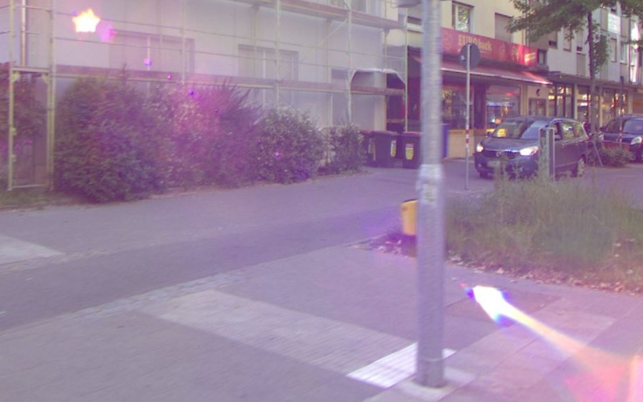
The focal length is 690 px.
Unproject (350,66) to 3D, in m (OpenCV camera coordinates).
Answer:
(0.78, -3.50, 18.84)

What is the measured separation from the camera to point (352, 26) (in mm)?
20405

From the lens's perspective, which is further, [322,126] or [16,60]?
[322,126]

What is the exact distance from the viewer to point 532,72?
96.5 feet

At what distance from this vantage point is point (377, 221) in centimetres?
1024

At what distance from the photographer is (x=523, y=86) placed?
3137 cm

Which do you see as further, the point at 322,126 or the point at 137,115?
the point at 322,126

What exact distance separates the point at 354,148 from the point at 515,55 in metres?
12.8

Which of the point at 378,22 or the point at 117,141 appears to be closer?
the point at 117,141

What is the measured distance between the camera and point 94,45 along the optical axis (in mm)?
13133

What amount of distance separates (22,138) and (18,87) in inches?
53.1

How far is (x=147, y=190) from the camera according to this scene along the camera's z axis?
41.1 feet

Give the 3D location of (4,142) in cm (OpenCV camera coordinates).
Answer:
(-551, -94, 1153)

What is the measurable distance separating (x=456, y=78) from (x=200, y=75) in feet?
45.9

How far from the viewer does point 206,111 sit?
1423 centimetres

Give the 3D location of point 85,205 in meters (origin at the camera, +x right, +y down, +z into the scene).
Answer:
(-3.87, 0.08, 11.14)

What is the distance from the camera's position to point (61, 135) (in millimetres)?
11454

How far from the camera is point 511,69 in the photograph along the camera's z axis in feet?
89.6

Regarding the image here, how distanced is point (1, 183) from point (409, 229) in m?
6.91

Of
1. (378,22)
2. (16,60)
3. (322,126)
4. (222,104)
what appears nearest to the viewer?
(16,60)

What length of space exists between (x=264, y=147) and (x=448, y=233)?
304 inches

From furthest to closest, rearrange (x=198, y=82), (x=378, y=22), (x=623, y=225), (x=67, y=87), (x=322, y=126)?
(x=378, y=22), (x=322, y=126), (x=198, y=82), (x=67, y=87), (x=623, y=225)

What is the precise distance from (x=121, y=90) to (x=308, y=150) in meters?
5.52
